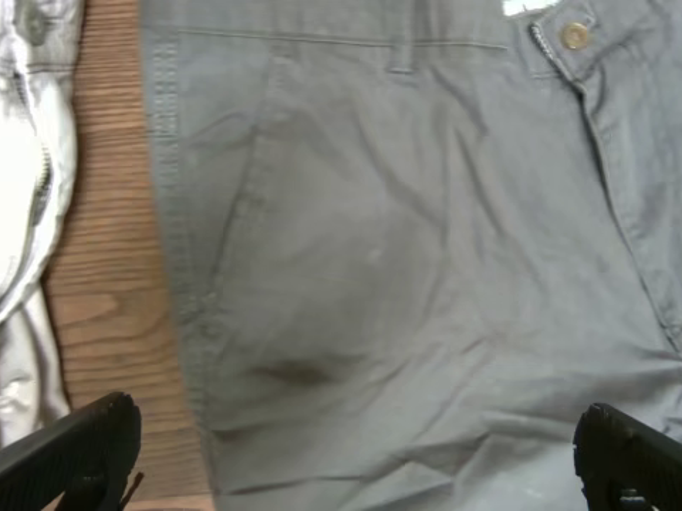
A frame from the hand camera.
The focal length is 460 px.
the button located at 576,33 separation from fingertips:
26.5 centimeters.
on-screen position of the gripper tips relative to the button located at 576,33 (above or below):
Below.
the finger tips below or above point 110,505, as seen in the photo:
Above.
